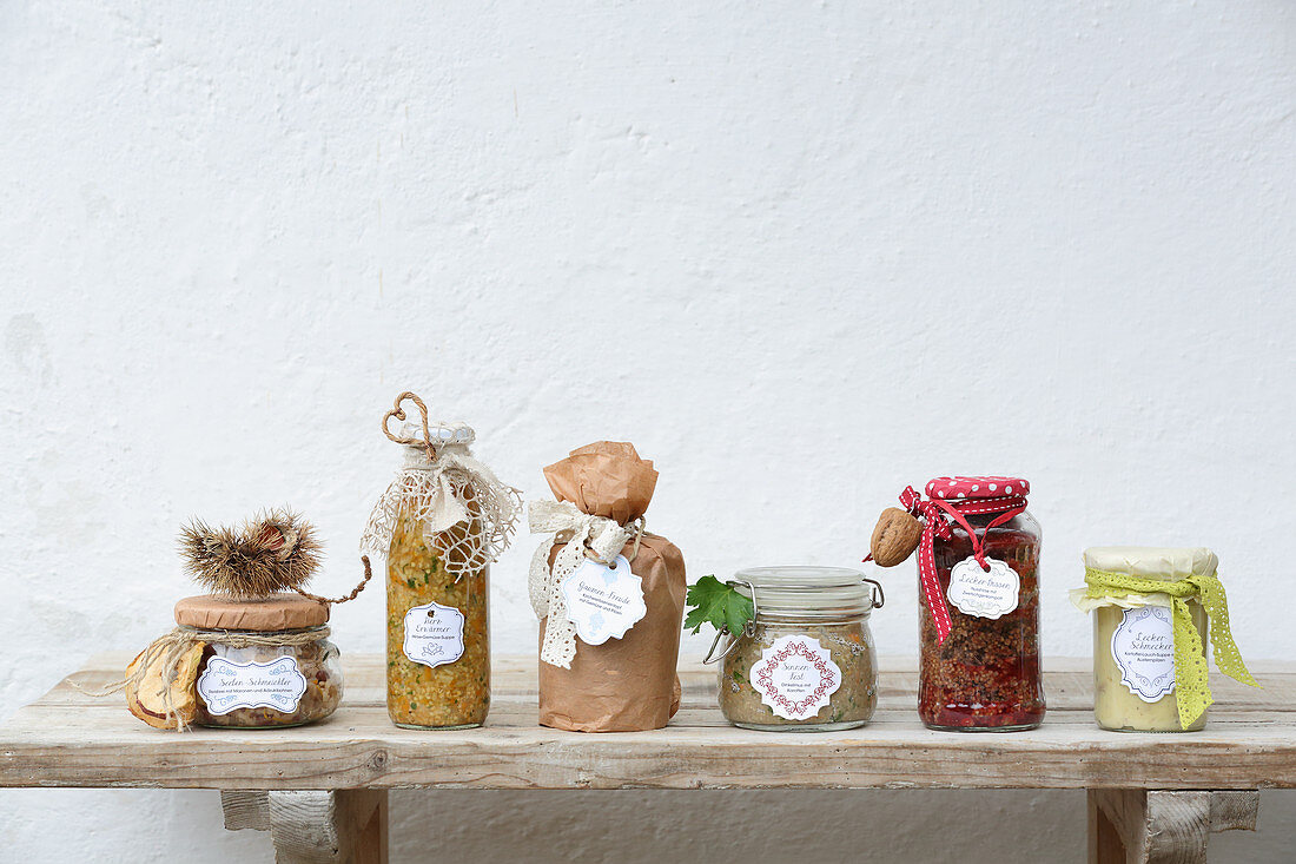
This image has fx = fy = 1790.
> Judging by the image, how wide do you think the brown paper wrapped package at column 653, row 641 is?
Approx. 0.10 m
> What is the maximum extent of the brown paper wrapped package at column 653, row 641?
Approx. 0.20 m
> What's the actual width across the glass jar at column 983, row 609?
Approx. 0.08 m
